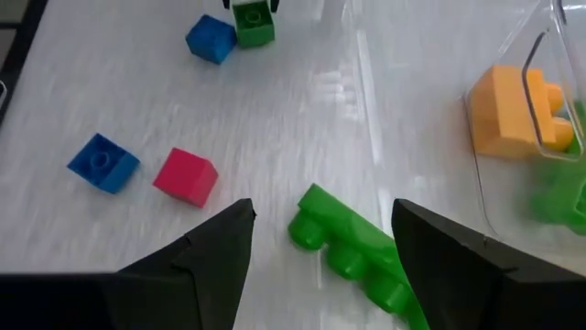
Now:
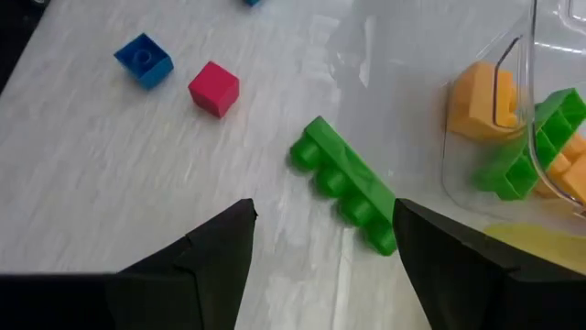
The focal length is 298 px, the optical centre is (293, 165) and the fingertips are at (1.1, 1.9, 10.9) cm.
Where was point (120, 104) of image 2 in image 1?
[87, 216]
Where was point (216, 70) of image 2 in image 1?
[182, 156]
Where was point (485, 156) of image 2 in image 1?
[537, 177]
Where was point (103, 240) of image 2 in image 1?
out of view
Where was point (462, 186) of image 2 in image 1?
[514, 220]
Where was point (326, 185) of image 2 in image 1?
[339, 268]
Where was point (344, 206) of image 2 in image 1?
[370, 292]
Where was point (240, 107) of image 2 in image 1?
[221, 186]
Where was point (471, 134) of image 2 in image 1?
[509, 154]
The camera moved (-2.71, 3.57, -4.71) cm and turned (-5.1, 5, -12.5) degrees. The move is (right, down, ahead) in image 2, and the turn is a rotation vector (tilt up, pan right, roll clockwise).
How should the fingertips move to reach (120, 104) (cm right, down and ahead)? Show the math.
In image 1: (87, 216)
Lens distortion: small
Corrected for the turn = (87, 216) rotated by (5.1, -5, 12.5) degrees = (43, 140)
Disparity in x = 43 - 120 = -77 px
Pixels from centre = 43 - 293 = -250 px
Depth = (focal length · move right - pixels from centre · move ahead) / disparity = (298 · (-2.71) - (-250) · (-4.71)) / (-77) = (-807.58 - 1177.5) / (-77) = -1985.08 / (-77) = 25.8 cm
Right of the camera ≈ -15.2 cm
Down from the camera ≈ -5.4 cm
From the fingertips = (right, down, depth) - fingertips = (-15.2, -5.4, 25.8) - (1.1, 1.9, 10.9) = (-16.3, -7.3, 14.9) cm
Between the fingers? no
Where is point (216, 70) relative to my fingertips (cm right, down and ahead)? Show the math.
In image 1: (182, 156)
Lens distortion: small
Corrected for the turn = (182, 156) rotated by (5.1, -5, 12.5) degrees = (158, 101)
Disparity in x = 158 - 216 = -58 px
Pixels from centre = 158 - 293 = -135 px
Depth = (focal length · move right - pixels from centre · move ahead) / disparity = (298 · (-2.71) - (-135) · (-4.71)) / (-58) = (-807.58 - 635.85) / (-58) = -1443.43 / (-58) = 24.9 cm
Right of the camera = (x - centre x) · depth / focal length = (216 - 293) · 24.9 / 298 = -6.4 cm
Down from the camera = (y - centre y) · depth / focal length = (70 - 165) · 24.9 / 298 = -7.9 cm
From the fingertips = (right, down, depth) - fingertips = (-6.4, -7.9, 24.9) - (1.1, 1.9, 10.9) = (-7.5, -9.8, 14.0) cm
Between the fingers? no
